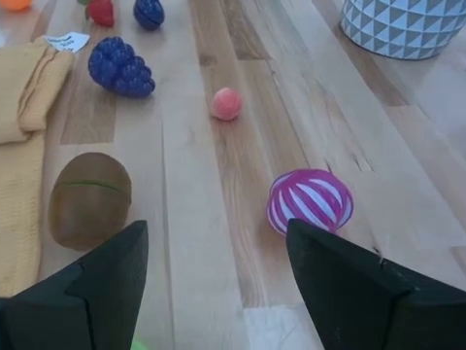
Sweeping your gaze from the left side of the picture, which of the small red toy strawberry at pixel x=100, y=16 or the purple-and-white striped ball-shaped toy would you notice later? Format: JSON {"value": "the purple-and-white striped ball-shaped toy"}
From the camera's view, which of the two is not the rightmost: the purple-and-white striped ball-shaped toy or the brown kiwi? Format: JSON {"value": "the brown kiwi"}
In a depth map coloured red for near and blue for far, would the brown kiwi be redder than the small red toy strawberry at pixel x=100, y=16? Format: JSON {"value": "yes"}
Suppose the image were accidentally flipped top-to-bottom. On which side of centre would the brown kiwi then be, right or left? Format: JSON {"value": "left"}
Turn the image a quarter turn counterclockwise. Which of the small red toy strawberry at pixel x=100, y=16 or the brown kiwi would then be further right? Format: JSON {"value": "the brown kiwi"}
